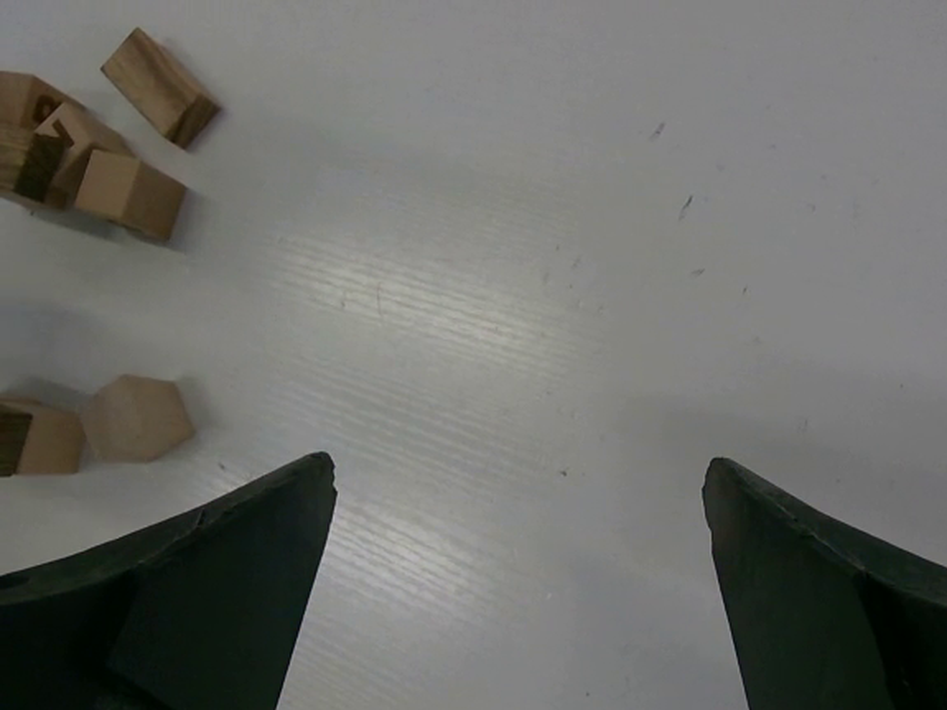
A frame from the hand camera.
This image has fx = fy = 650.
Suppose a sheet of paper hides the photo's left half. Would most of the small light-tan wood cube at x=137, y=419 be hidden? yes
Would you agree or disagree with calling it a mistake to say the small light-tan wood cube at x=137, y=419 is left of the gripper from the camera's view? disagree
